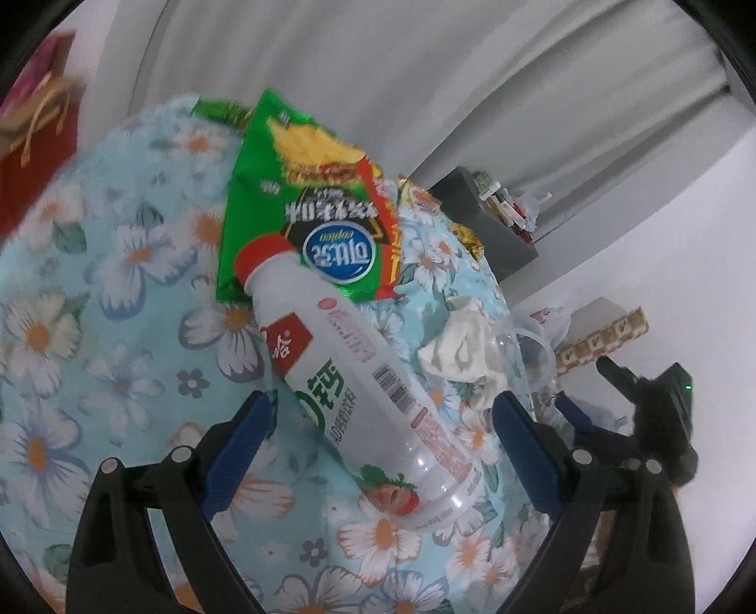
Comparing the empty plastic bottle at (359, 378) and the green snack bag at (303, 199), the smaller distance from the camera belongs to the empty plastic bottle.
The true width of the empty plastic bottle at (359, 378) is 5.3 cm.
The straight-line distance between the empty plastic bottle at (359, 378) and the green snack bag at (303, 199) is 17.7 cm.
